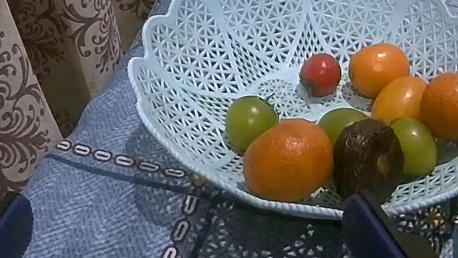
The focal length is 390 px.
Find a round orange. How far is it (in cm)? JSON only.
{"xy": [288, 162], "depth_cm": 14.6}
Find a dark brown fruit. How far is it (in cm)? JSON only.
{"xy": [365, 153], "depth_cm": 14.8}
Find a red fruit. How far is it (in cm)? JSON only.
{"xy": [320, 73], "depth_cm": 23.2}
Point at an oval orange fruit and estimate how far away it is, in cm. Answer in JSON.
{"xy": [376, 64], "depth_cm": 21.5}
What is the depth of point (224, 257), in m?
0.17
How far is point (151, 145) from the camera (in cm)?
23.2
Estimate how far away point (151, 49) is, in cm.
22.7
